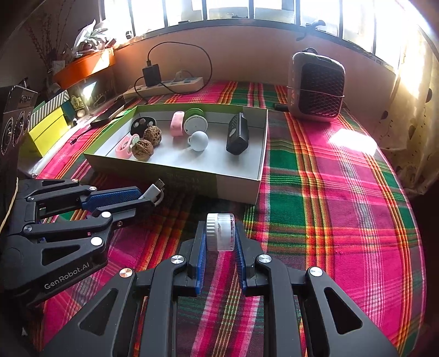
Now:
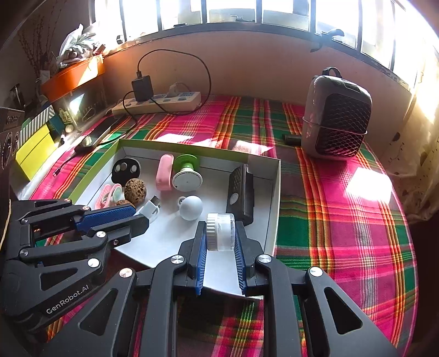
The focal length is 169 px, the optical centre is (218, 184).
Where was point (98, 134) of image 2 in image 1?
[111, 112]
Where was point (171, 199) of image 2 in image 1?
[182, 142]
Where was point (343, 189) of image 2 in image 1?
[326, 139]
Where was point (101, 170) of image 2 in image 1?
[120, 129]
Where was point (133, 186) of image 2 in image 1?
[152, 129]
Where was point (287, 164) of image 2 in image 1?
[276, 121]
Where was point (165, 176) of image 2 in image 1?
[178, 123]
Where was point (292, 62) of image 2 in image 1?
[281, 50]
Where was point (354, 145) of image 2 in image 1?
[333, 106]
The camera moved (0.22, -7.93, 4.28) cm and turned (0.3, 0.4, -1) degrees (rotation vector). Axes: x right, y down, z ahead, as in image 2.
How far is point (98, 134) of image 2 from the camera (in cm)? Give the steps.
Match in image 1: (111, 112)
Lens distortion: too large to triangulate
Depth ≈ 30.8 cm
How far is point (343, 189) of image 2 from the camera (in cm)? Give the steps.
Match in image 1: (326, 139)
Lens distortion: too large to triangulate
Depth ≈ 19.6 cm
